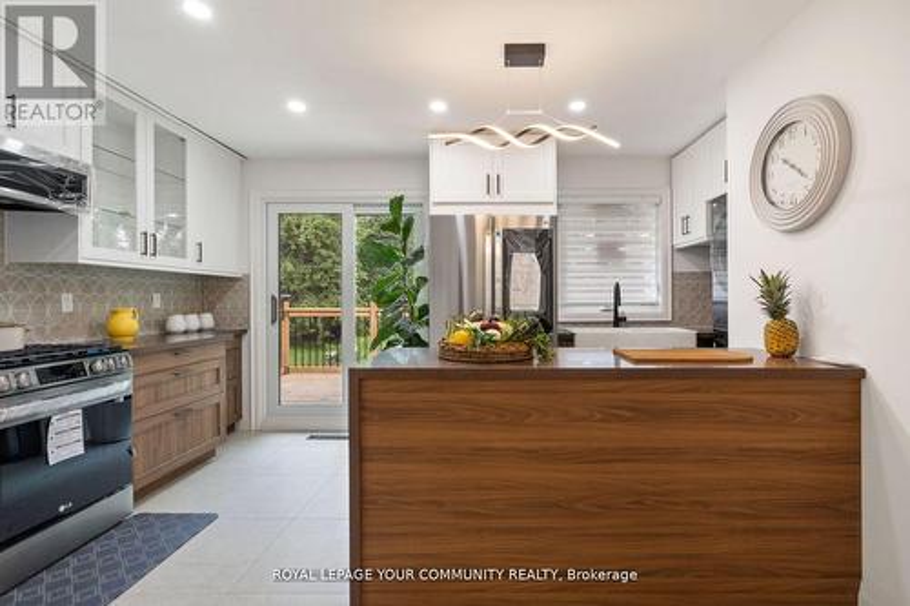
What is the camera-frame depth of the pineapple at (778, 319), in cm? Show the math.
Edges: (769, 272), (785, 359)
Actual size parallel to the image plane ≈ 35.6 cm
Size in pixels = √((785 − 769)² + (359 − 272)²) = 88 px
Focal length ≈ 540 px
Distance = focal length × actual size / size in pixels = 540 × 35.6 / 88 = 218.5 cm
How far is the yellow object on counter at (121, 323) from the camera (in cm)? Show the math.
Edges: (106, 323), (139, 323)
Actual size parallel to the image plane ≈ 21.1 cm
Size in pixels = 139 − 106 = 33 px
Distance = focal length × actual size / size in pixels = 540 × 21.1 / 33 = 345.3 cm
